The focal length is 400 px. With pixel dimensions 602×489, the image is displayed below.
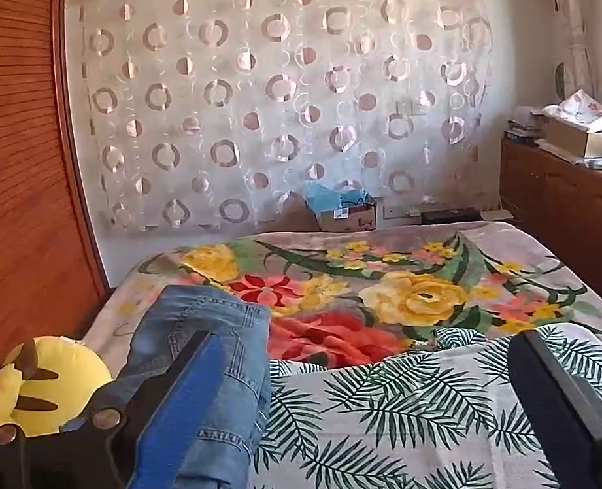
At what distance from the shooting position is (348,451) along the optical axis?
0.373 m

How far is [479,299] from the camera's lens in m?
1.010

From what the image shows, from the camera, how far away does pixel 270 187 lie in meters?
1.989

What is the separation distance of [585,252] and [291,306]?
4.152 ft

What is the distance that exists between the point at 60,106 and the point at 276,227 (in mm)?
1270

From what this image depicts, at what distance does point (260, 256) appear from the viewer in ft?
4.314

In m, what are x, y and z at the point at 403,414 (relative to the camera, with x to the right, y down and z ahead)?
(0.107, 0.188, 0.408)

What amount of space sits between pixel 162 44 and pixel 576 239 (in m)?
2.093

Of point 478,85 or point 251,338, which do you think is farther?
point 478,85

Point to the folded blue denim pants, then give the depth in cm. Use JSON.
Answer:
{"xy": [236, 398], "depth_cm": 39.8}

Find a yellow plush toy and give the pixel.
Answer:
(29, 394)

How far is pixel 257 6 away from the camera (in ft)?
5.414

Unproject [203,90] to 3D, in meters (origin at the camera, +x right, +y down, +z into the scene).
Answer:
(-0.480, -0.716, 1.787)

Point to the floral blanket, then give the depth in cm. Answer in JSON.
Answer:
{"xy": [408, 296], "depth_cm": 106.6}

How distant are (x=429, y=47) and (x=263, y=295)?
1.457 meters

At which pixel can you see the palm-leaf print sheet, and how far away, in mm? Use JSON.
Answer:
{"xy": [415, 459], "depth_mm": 347}

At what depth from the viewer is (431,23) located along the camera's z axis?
5.582ft

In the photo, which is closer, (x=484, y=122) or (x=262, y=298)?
(x=262, y=298)

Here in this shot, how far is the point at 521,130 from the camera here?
181.5cm

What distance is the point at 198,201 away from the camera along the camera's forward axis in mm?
1986

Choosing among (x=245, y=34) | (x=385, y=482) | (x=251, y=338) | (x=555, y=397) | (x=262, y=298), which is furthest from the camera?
(x=245, y=34)
